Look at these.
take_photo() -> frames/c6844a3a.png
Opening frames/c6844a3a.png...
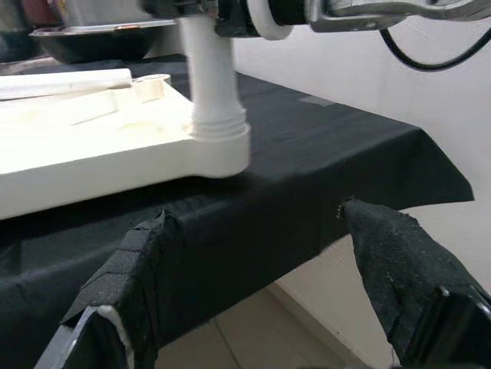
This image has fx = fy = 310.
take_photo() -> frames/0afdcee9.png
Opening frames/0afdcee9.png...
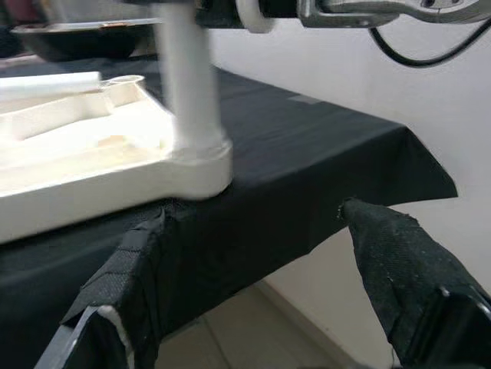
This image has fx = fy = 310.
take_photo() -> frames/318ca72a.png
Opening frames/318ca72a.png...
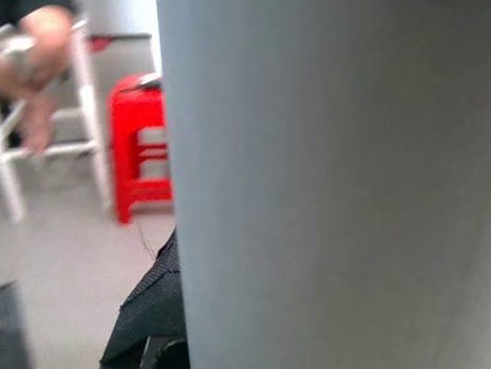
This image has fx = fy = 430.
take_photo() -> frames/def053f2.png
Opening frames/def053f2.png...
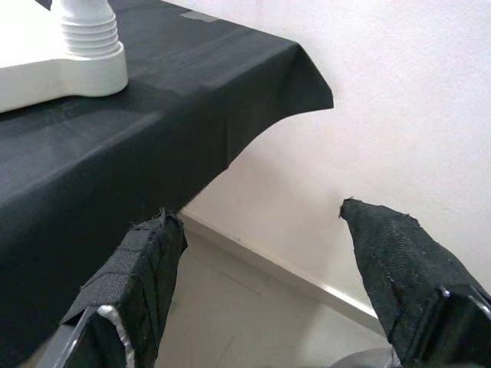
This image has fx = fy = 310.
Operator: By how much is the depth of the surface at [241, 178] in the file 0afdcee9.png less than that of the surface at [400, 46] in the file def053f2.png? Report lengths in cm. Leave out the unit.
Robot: 17.2
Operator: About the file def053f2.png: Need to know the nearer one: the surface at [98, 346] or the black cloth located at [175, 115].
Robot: surface at [98, 346]
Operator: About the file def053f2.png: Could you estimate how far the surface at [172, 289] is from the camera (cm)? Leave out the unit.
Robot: 9.2
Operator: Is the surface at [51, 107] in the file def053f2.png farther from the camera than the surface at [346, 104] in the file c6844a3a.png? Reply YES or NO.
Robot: NO
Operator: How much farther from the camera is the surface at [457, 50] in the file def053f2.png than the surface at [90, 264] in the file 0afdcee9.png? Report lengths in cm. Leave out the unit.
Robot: 23.0
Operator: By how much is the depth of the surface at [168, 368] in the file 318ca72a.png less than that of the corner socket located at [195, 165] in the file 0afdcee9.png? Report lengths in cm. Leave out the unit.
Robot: 19.2
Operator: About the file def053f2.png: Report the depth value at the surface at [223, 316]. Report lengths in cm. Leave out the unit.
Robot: 86.0
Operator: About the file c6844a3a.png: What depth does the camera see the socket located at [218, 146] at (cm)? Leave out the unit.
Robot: 25.4
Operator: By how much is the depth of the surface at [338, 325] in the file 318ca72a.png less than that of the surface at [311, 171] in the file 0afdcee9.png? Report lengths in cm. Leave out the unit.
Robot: 28.1
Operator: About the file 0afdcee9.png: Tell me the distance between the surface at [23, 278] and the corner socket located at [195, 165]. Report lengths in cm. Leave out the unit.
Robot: 14.2
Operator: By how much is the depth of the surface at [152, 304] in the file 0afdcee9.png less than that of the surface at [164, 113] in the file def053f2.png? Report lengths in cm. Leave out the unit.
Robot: 18.6
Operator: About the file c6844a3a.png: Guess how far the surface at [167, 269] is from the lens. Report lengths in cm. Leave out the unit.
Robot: 8.7
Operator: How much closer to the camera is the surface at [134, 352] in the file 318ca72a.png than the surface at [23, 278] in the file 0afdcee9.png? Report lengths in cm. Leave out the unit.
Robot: 14.0
